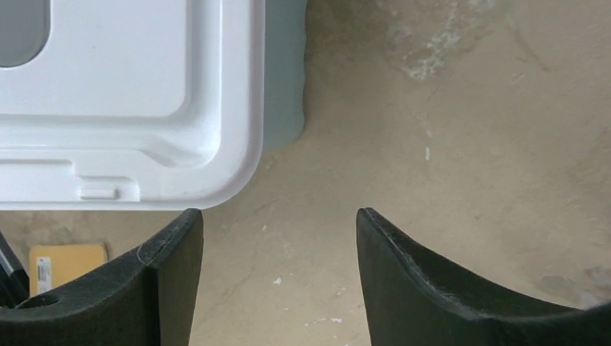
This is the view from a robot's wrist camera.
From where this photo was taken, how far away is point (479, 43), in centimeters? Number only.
29.7
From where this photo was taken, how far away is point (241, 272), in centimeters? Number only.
36.5
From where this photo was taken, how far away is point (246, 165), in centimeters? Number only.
19.2
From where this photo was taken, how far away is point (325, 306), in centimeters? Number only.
33.9
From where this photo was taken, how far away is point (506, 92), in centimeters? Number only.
29.2
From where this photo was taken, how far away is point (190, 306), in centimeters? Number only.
12.4
